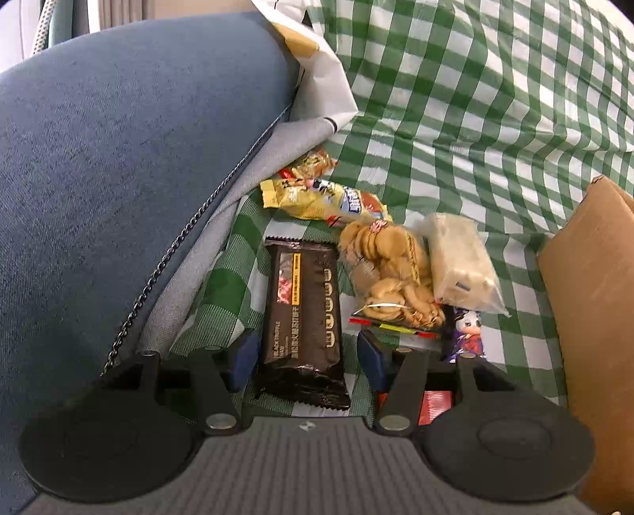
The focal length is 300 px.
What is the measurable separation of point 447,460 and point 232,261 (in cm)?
15.7

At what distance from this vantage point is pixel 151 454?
0.045 meters

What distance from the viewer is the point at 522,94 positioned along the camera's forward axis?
0.305 meters

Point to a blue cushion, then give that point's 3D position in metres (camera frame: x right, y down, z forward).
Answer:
[119,158], at (-0.084, -0.047, 0.104)

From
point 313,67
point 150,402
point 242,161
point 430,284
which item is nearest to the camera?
point 150,402

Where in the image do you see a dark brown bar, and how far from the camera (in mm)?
(302,313), 170 mm

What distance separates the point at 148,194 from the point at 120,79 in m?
0.064

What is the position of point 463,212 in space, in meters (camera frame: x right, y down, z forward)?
(0.166, -0.056, 0.286)

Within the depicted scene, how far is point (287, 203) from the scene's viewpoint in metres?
0.221

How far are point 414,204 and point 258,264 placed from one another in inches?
6.83

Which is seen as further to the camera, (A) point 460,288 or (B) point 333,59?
(B) point 333,59

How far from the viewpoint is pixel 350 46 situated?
330mm

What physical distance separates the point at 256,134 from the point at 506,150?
1.271 ft

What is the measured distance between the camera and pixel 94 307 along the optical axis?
0.103 m

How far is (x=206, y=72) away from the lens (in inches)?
6.22

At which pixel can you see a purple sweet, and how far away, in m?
[466,333], 0.163 m

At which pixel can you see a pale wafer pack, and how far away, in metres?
[461, 265], 0.166 metres

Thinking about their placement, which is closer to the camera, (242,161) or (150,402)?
(150,402)

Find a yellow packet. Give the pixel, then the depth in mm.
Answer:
(317, 197), 234 mm

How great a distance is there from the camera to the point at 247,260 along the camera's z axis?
0.599 ft

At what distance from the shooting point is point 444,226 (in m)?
0.216

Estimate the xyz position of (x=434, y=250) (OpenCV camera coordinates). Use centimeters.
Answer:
(9.0, -1.0, 19.8)
